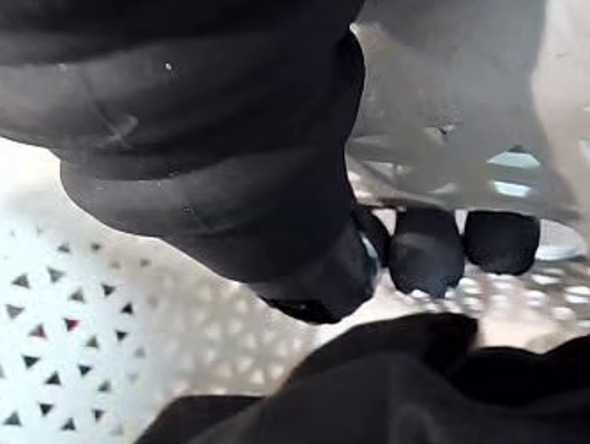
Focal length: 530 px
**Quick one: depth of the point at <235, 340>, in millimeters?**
Around 214mm.

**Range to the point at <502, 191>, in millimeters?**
Around 100mm.

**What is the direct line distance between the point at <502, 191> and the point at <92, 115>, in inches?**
Around 3in.

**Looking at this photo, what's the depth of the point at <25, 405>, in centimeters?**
Around 17cm.

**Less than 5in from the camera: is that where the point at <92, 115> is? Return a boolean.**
True

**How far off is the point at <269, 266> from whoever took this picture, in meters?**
Around 0.08m.

